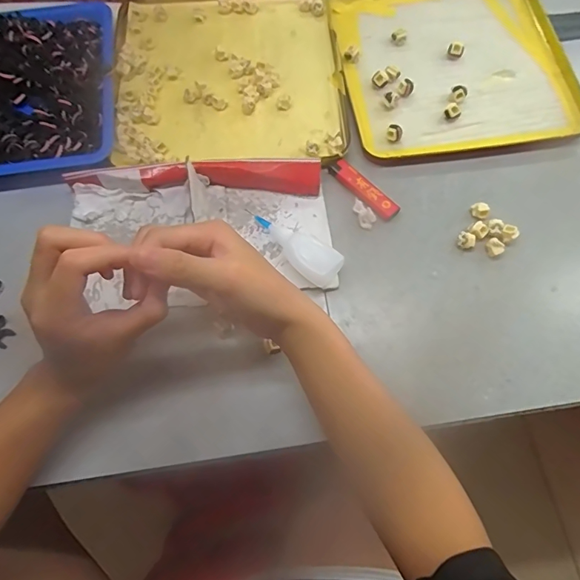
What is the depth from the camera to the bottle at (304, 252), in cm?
39.1
